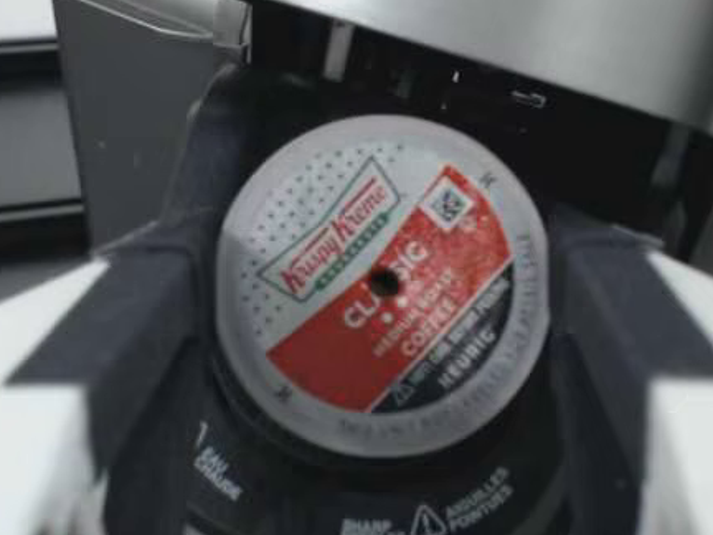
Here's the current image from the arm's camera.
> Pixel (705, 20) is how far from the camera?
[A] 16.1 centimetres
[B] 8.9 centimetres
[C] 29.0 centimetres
[A] 16.1 centimetres
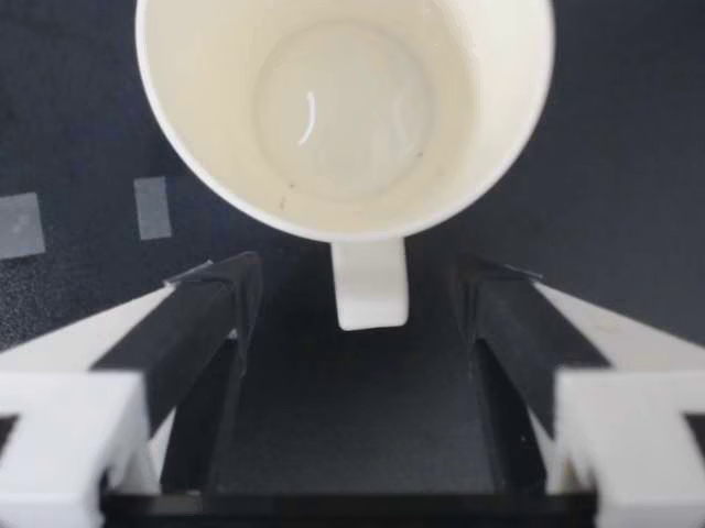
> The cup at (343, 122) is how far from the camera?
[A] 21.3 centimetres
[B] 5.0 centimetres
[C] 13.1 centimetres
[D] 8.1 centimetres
[A] 21.3 centimetres
